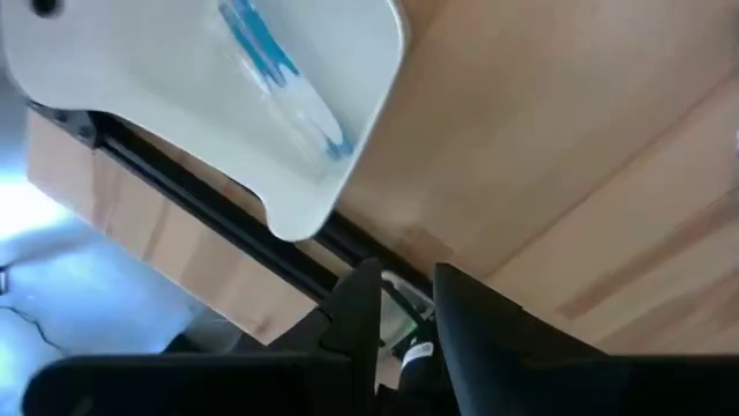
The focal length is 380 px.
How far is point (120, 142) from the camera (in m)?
0.290
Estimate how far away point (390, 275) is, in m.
0.281
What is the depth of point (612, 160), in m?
0.227
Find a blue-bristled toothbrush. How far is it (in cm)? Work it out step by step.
Location: (293, 93)
Endpoints: (268, 90), (297, 68)
Apparent span = √((297 − 268)² + (90 − 68)²) = 36 px
Real span ≈ 2.5 cm
Distance = focal length × real span ÷ apparent span = 380 × 2.5 ÷ 36 = 26.4 cm
